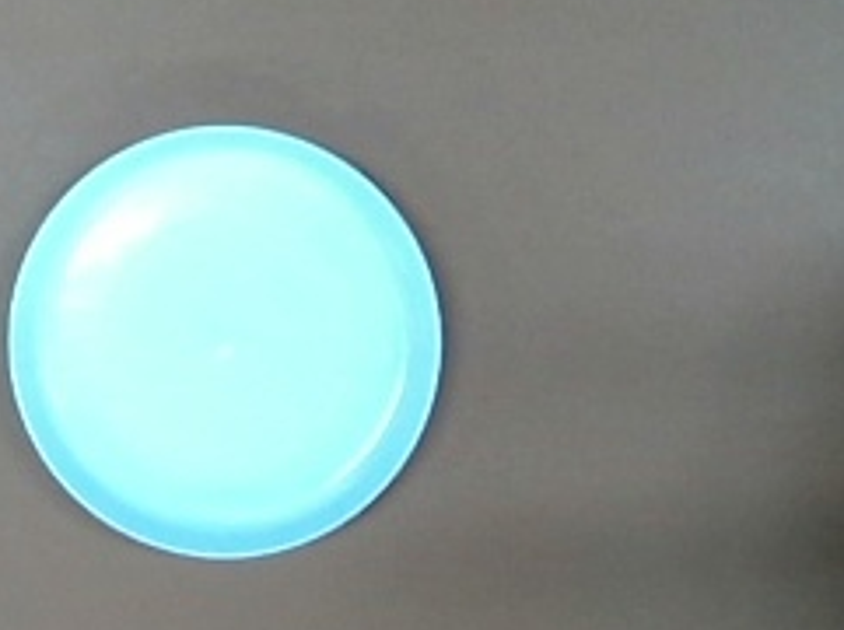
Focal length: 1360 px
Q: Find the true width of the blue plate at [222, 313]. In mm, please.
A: 185 mm
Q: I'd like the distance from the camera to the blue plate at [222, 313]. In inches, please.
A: 23.3 in
